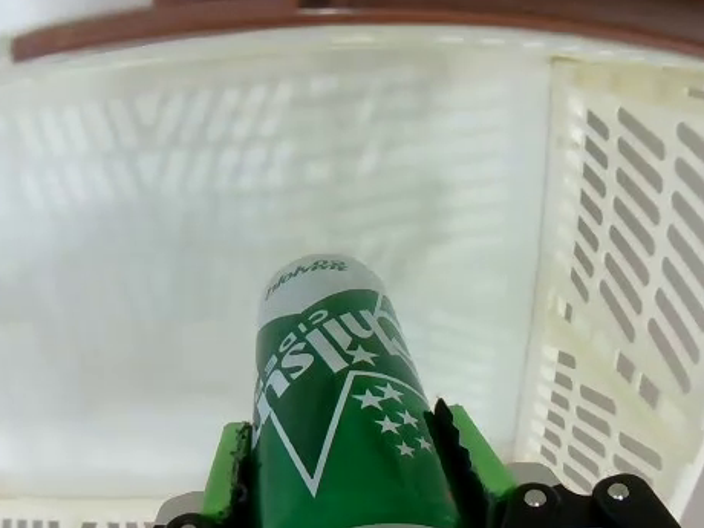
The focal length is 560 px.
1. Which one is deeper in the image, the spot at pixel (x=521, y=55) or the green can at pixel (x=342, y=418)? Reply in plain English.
Comparing how far the green can at pixel (x=342, y=418) and the spot at pixel (x=521, y=55) are from the camera, the farther is the spot at pixel (x=521, y=55).
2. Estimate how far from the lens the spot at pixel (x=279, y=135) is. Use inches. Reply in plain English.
The z-distance from the camera to the spot at pixel (x=279, y=135) is 9.2 inches.
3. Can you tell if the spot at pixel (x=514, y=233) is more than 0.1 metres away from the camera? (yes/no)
yes
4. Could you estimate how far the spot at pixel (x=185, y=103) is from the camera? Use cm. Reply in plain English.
The z-distance from the camera to the spot at pixel (x=185, y=103) is 22.3 centimetres.
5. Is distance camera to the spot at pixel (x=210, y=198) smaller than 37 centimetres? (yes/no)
yes
